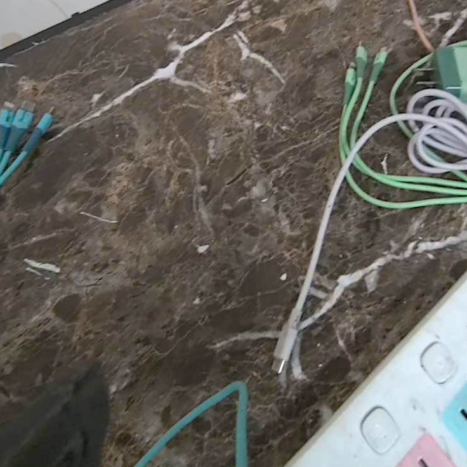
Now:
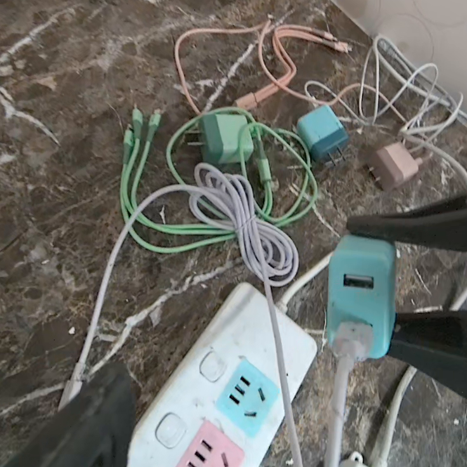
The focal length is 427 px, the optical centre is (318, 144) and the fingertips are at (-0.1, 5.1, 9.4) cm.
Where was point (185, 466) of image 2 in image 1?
out of view
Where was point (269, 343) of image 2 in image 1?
out of view
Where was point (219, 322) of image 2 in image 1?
[449, 306]
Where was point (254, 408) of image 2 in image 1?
out of view
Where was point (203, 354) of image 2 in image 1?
[425, 342]
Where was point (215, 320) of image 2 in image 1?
[444, 302]
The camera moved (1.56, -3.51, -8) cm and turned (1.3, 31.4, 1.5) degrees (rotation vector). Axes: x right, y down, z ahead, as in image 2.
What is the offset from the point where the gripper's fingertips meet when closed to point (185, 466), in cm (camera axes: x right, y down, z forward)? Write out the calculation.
In image 1: out of view, so can't triangulate
Depth ≈ 26.0 cm
Right of the camera ≈ -8.1 cm
Down from the camera ≈ 18.3 cm
Offset = (right, down, depth) − fingertips = (-8.1, 18.3, 26.0) − (-0.1, 5.1, 9.4) = (-8.0, 13.2, 16.6) cm
Is that point where the fingertips would close? no
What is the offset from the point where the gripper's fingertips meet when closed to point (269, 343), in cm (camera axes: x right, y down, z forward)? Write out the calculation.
In image 1: out of view, so can't triangulate
Depth ≈ 31.8 cm
Right of the camera ≈ -3.6 cm
Down from the camera ≈ 13.9 cm
Offset = (right, down, depth) − fingertips = (-3.6, 13.9, 31.8) − (-0.1, 5.1, 9.4) = (-3.5, 8.8, 22.4) cm
Is that point where the fingertips would close? no
